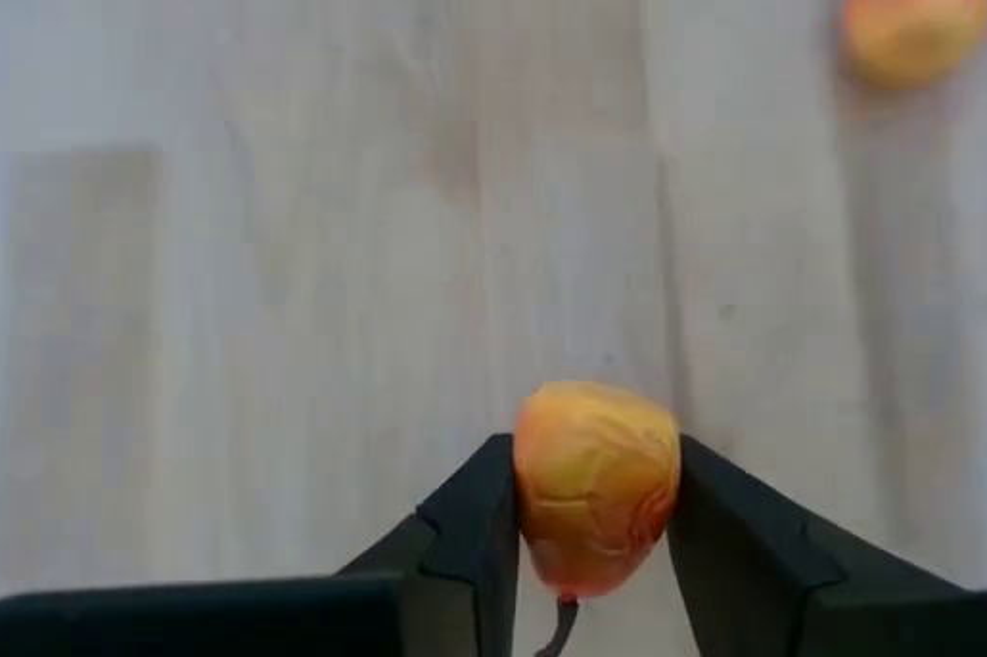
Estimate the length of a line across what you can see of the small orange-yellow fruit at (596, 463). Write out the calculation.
Real span ≈ 3.3 cm
Opposite edges: (596, 384), (596, 594)
Span in the image = 594 - 384 = 210 px
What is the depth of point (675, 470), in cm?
9.2
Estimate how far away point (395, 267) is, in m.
0.164
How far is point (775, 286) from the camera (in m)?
0.154
